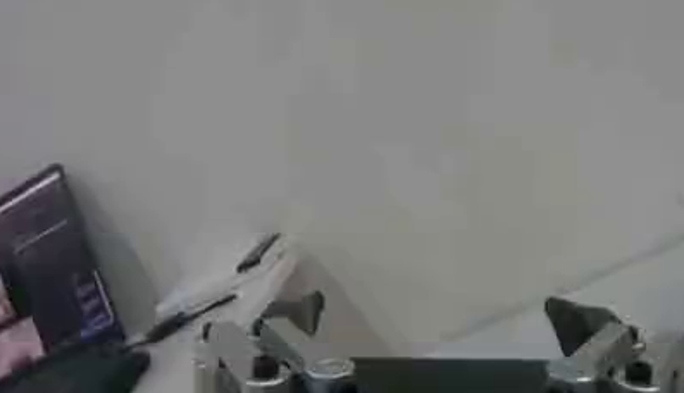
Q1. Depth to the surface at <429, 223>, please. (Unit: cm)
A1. Roughly 70.4 centimeters

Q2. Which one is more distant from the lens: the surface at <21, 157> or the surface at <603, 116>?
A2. The surface at <21, 157>

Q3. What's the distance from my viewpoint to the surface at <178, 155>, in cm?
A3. Roughly 78.0 centimeters

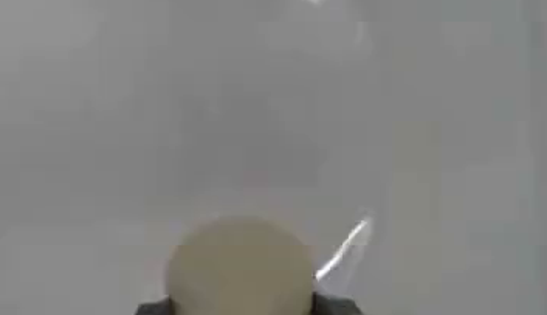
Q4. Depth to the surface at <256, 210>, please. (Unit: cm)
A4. Roughly 32.8 centimeters

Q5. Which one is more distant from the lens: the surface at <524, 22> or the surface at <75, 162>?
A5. The surface at <524, 22>

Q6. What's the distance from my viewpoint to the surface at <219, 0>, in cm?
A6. Roughly 31.1 centimeters

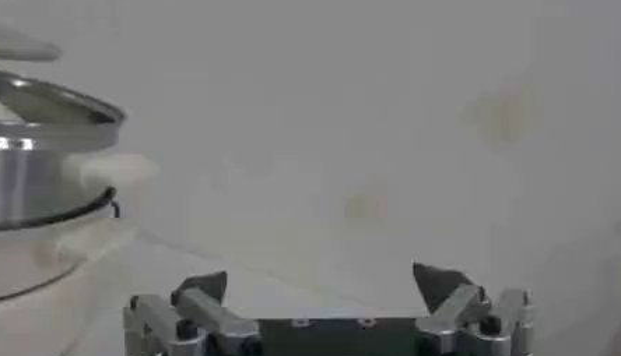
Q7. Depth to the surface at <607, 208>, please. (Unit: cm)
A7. Roughly 62.6 centimeters

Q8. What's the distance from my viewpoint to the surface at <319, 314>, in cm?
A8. Roughly 61.8 centimeters

